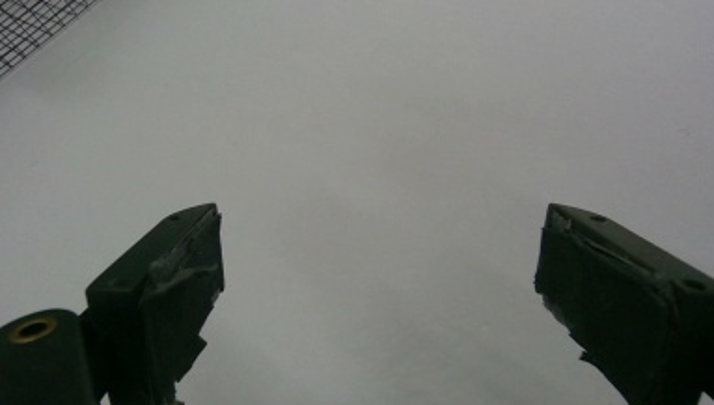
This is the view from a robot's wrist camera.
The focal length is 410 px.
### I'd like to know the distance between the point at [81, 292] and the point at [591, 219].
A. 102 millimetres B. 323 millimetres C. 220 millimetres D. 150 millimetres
C

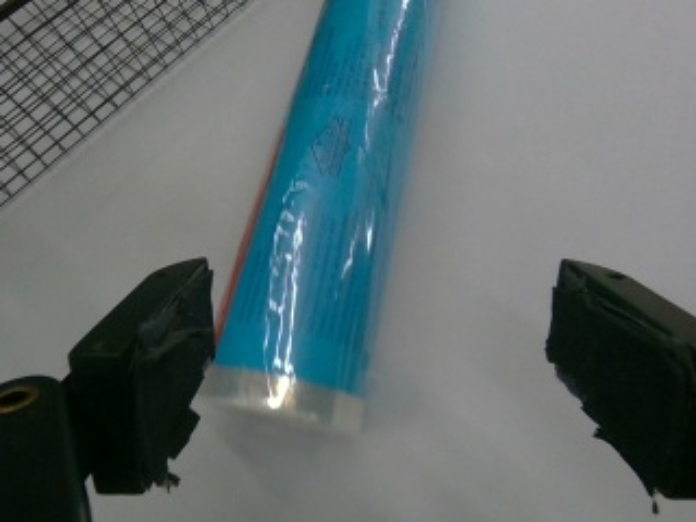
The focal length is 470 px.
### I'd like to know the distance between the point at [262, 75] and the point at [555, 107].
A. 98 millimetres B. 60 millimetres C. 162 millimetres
C

